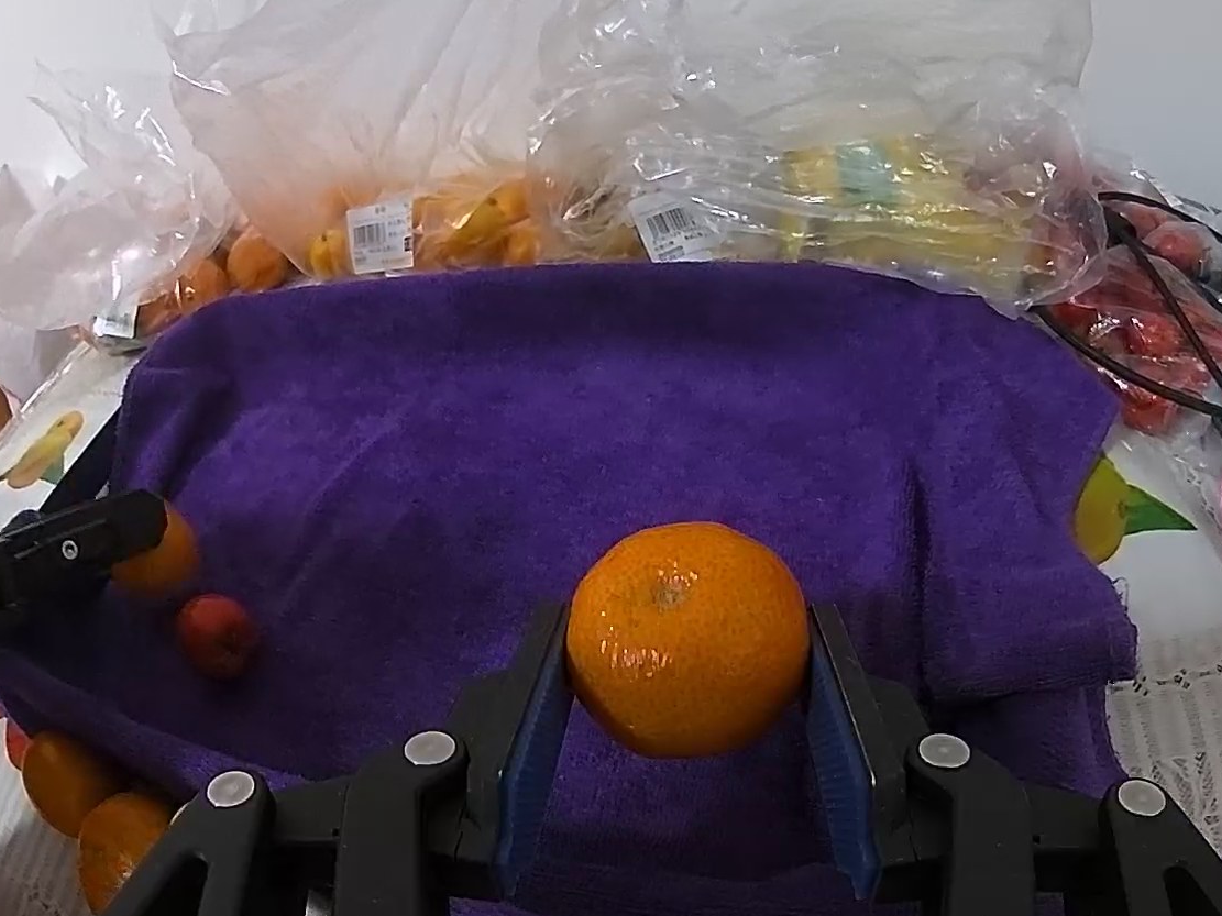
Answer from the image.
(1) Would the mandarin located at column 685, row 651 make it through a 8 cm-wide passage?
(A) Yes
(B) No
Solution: A
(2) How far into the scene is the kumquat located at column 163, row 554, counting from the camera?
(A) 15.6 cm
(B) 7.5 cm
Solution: A
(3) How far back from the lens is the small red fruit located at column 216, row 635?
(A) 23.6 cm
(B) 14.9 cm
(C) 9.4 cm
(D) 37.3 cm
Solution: B
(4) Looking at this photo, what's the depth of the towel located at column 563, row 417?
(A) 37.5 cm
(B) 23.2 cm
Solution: B
